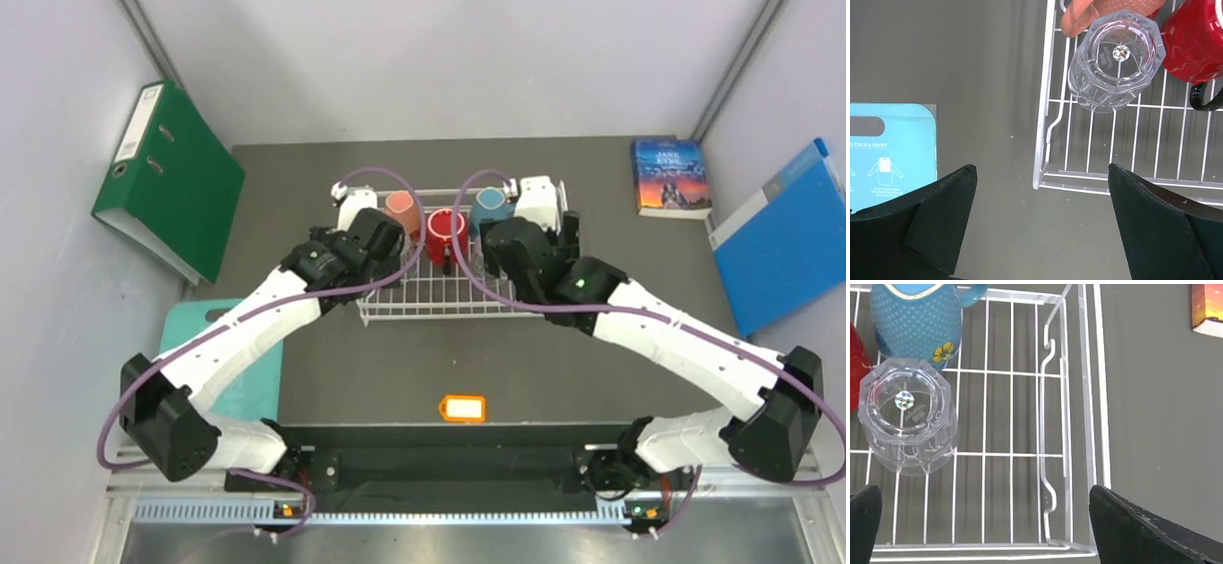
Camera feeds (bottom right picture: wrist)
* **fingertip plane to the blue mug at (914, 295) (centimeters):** 15.9
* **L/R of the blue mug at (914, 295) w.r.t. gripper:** left
